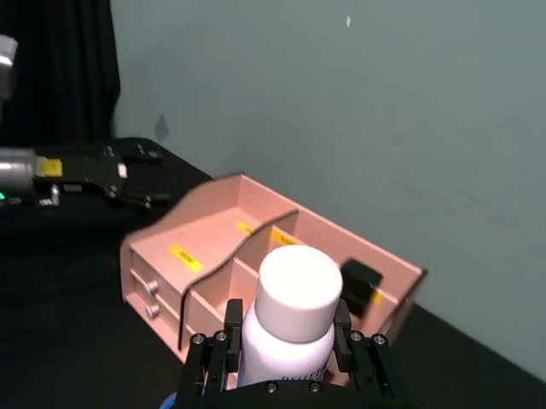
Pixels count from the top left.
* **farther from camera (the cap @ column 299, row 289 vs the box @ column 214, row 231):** The box.
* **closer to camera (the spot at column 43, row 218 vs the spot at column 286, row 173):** The spot at column 43, row 218.
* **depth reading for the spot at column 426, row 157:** 47 cm.
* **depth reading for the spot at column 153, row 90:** 88 cm.
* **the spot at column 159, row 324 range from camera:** 39 cm.
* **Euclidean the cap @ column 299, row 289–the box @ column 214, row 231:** 32 cm.
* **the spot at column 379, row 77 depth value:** 48 cm.
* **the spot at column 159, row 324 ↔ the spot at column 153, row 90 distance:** 68 cm.
